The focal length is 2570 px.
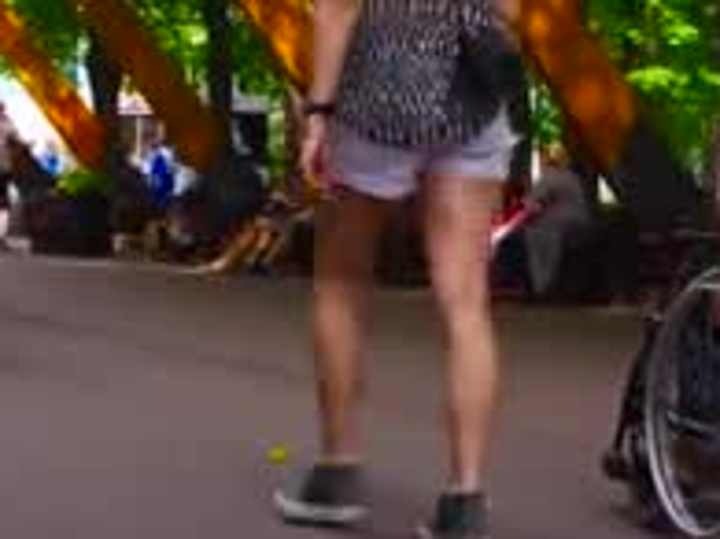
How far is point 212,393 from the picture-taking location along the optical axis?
1092 cm

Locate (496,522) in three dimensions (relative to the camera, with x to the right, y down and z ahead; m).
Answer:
(0.38, 0.70, 7.11)

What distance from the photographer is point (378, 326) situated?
52.3 ft

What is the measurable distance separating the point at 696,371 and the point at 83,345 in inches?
290

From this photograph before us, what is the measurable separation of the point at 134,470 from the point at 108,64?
101 ft

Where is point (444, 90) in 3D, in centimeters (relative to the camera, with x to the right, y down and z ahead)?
(21, -45, 646)

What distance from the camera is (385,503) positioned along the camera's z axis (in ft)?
24.3

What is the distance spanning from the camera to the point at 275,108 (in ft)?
147

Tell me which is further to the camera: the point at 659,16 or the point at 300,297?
the point at 659,16

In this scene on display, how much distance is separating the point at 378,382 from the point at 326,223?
17.1 ft

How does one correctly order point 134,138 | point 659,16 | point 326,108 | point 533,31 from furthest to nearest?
point 134,138
point 659,16
point 533,31
point 326,108

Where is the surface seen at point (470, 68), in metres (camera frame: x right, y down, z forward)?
(0.28, -0.51, 6.47)

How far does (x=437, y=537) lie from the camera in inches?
255

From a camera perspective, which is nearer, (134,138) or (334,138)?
(334,138)

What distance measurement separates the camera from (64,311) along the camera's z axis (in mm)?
16953

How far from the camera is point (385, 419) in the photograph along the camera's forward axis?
9941 millimetres

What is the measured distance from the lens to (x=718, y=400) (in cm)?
656

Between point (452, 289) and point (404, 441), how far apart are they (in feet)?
9.03

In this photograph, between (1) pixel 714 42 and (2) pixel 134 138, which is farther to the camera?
(2) pixel 134 138

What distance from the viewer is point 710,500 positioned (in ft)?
21.8

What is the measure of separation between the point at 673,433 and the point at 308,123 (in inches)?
51.3

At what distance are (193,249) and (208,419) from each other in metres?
18.8

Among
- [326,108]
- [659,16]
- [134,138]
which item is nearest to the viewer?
[326,108]
